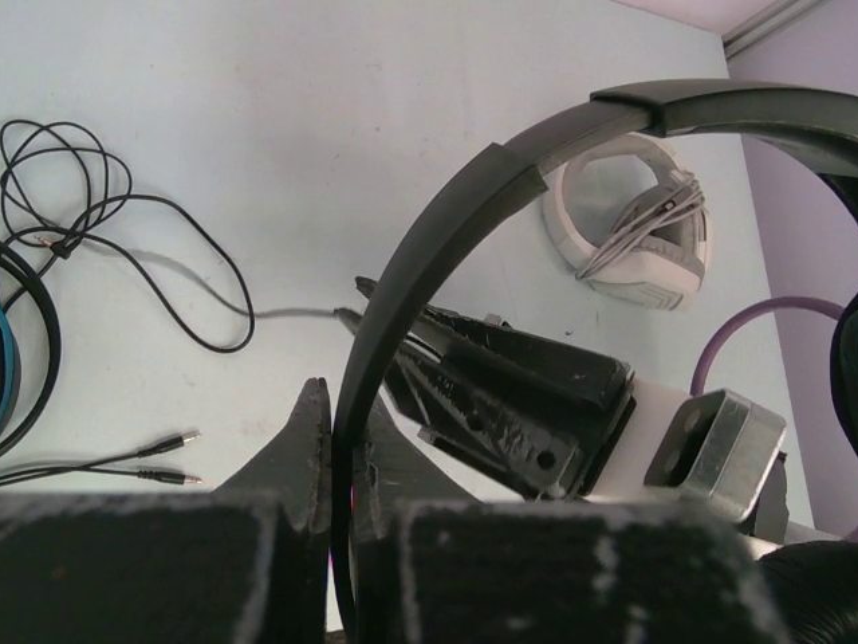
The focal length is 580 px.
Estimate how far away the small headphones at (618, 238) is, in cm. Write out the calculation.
True size ≈ 15.8 cm
Endpoints: (574, 269), (699, 185)
Size in the image = √((699 - 574)² + (269 - 185)²) = 151 px
Depth = focal length × true size / size in the image = 580 × 15.8 / 151 = 60.7 cm
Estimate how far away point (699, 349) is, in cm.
69.7
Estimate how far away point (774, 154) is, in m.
0.803
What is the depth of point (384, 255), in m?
0.550
